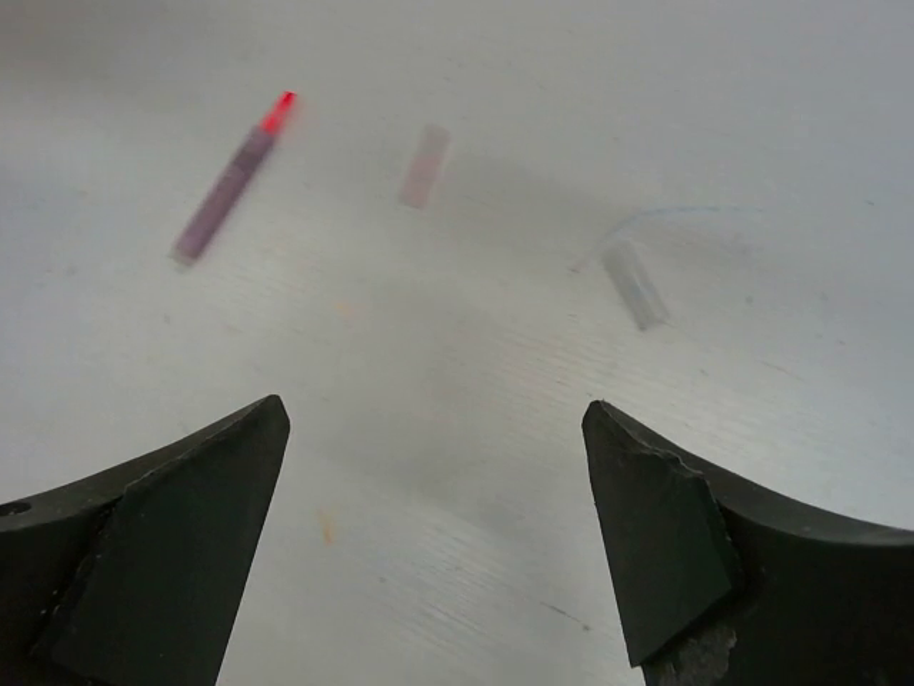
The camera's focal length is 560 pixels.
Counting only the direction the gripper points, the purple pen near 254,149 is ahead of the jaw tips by 18.0 cm.
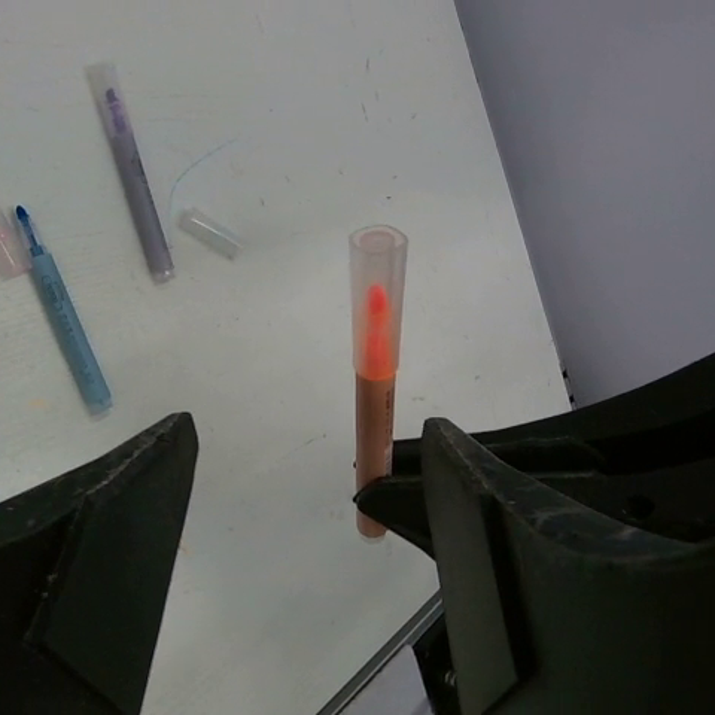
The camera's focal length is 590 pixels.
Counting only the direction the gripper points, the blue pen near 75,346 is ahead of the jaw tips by 10.3 cm.
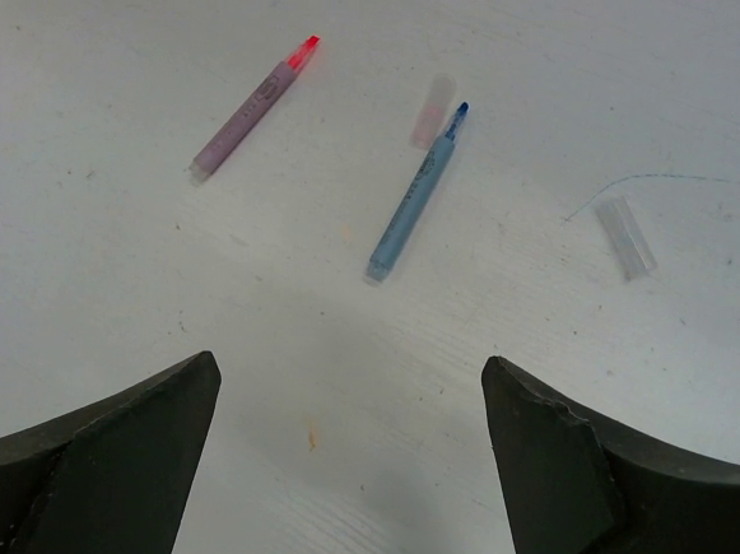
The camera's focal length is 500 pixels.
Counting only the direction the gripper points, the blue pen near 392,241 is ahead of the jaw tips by 10.3 cm.
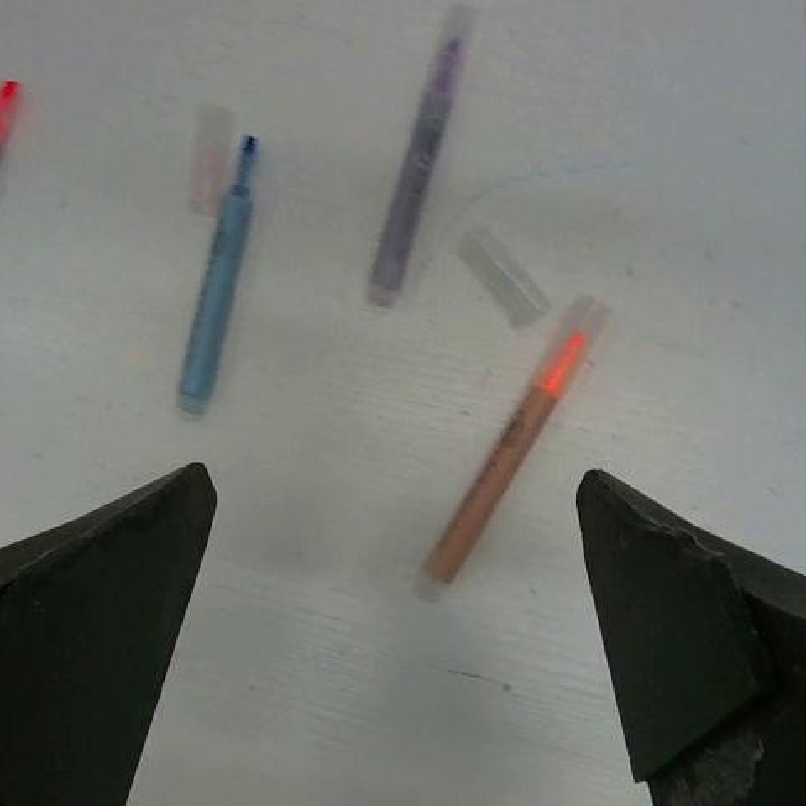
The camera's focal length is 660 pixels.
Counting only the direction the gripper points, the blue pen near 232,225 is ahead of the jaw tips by 12.4 cm.
